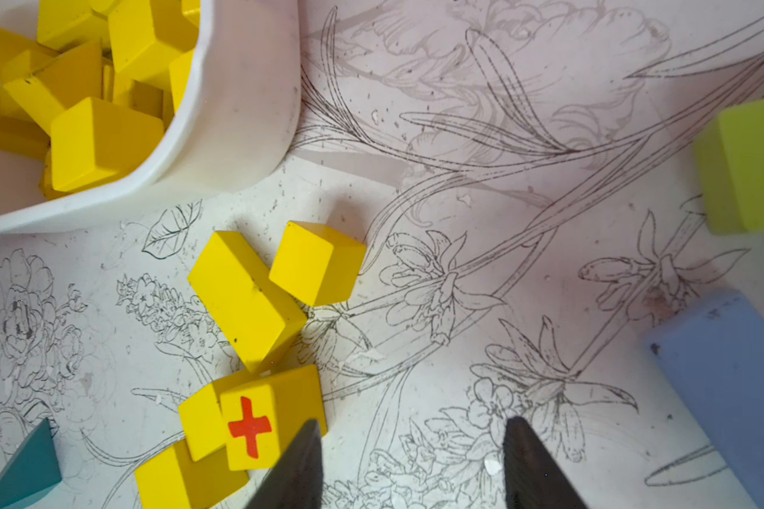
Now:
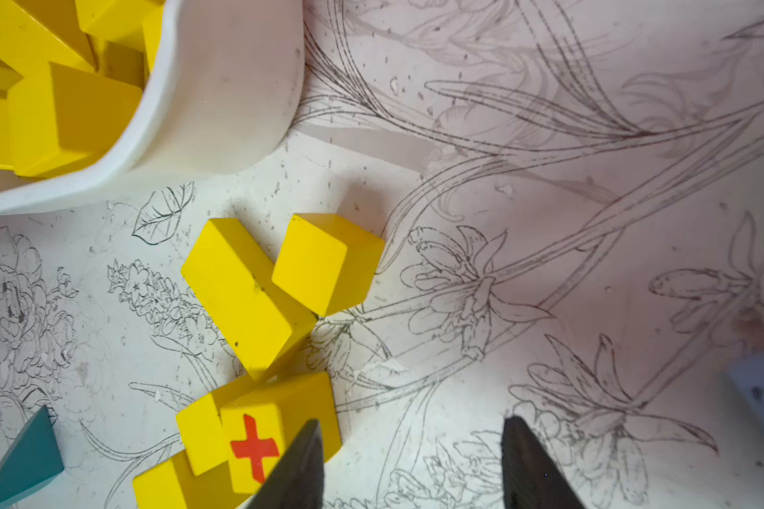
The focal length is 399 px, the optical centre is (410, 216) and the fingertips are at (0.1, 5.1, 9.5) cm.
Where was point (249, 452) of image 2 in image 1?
[244, 431]
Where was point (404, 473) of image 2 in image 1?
[382, 452]
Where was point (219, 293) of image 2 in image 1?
[221, 295]
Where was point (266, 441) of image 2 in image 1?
[260, 419]
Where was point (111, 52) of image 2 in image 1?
[136, 90]
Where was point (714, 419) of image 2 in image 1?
[633, 381]
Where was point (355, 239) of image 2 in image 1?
[340, 240]
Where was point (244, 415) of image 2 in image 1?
[241, 397]
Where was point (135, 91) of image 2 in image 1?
[158, 120]
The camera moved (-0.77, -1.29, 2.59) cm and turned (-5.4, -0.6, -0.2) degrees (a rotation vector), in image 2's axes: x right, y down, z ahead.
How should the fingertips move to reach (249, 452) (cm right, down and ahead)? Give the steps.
In image 1: (244, 431)
Lens distortion: small
Without the rotation = (244, 431) rotated by (5.4, 0.6, 0.2) degrees = (255, 383)
Shift in y = 383 - 452 = -69 px
Pixels from centre = 383 - 216 = 167 px
Depth = (focal length * move down - pixels from centre * move ahead) / shift = (399 * (-1.29) - 167 * 2.59) / (-69) = (-514.71 - 432.53) / (-69) = -947.24 / (-69) = 13.7 cm
Right of the camera: about -5.6 cm
Down from the camera: about 7.6 cm
Offset = (right, down, depth) - fingertips = (-5.6, 7.6, 13.7) - (0.1, 5.1, 9.5) = (-5.7, 2.5, 4.2) cm
Between the fingers? no
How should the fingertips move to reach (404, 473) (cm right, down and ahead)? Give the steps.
In image 1: (382, 452)
Lens distortion: small
Without the rotation = (382, 452) rotated by (5.4, 0.6, 0.2) degrees = (387, 404)
Shift in y = 404 - 473 = -69 px
Pixels from centre = 404 - 216 = 188 px
Depth = (focal length * move down - pixels from centre * move ahead) / shift = (399 * (-1.29) - 188 * 2.59) / (-69) = (-514.71 - 486.92) / (-69) = -1001.63 / (-69) = 14.5 cm
Right of the camera: about -0.2 cm
Down from the camera: about 8.7 cm
Offset = (right, down, depth) - fingertips = (-0.2, 8.7, 14.5) - (0.1, 5.1, 9.5) = (-0.3, 3.6, 5.0) cm
Between the fingers? no
